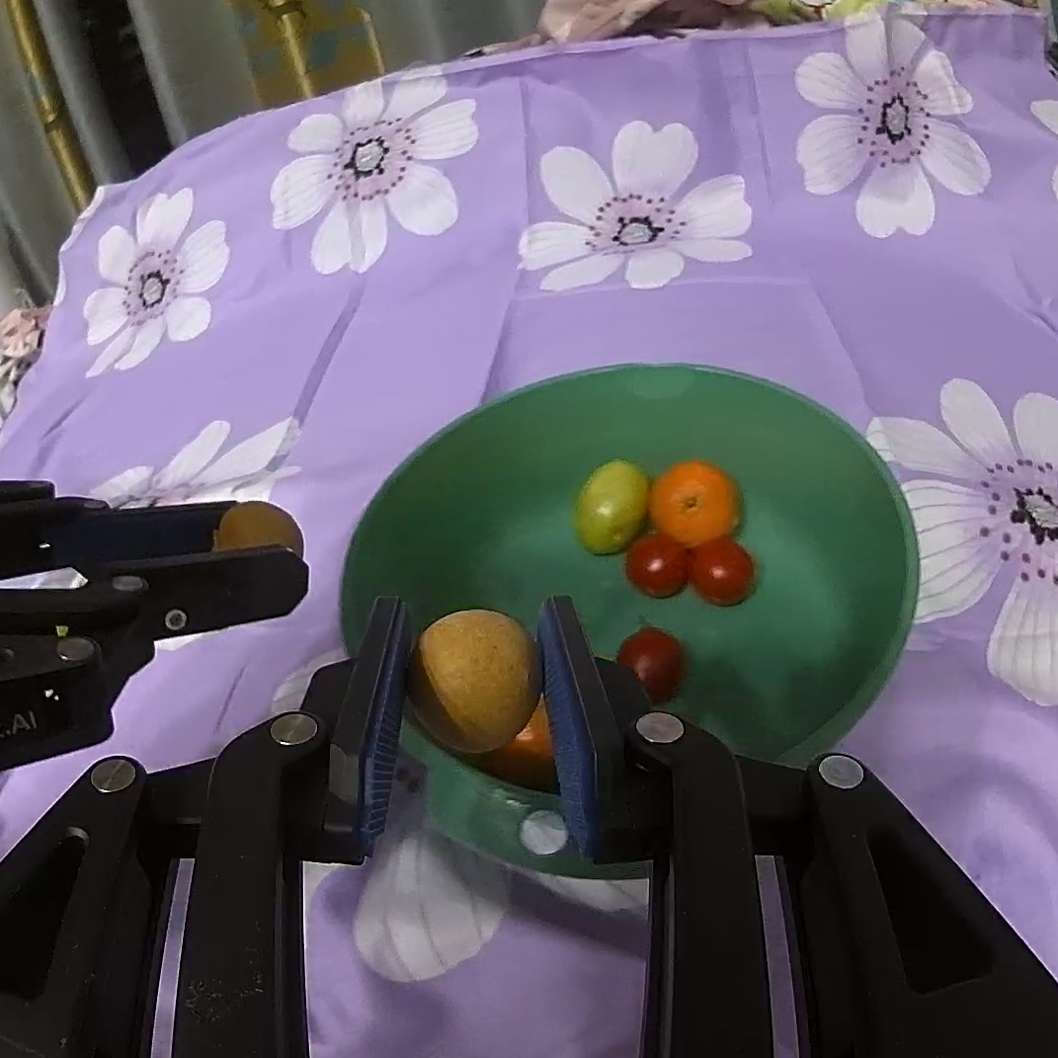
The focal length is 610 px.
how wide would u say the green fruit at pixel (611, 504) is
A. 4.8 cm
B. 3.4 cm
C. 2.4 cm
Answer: B. 3.4 cm
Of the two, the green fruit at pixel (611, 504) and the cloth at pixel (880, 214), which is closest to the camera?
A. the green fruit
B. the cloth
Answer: A. the green fruit
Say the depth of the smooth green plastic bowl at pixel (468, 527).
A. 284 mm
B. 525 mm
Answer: A. 284 mm
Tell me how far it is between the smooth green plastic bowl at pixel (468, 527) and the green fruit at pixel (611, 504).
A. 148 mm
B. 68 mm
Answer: B. 68 mm
